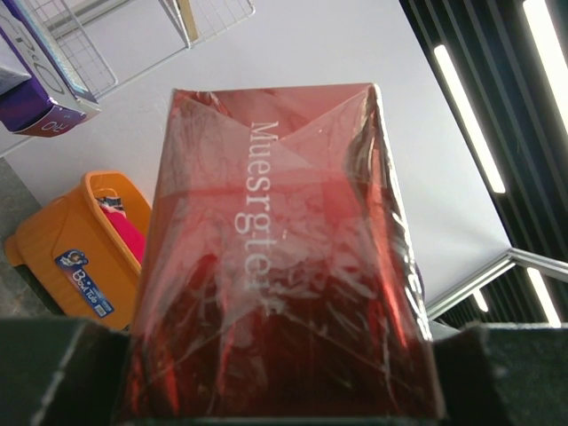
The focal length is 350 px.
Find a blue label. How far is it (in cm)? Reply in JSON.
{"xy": [72, 261], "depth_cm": 53.8}
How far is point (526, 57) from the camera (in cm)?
198.3
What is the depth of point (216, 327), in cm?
6.5
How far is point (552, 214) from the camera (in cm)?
233.5
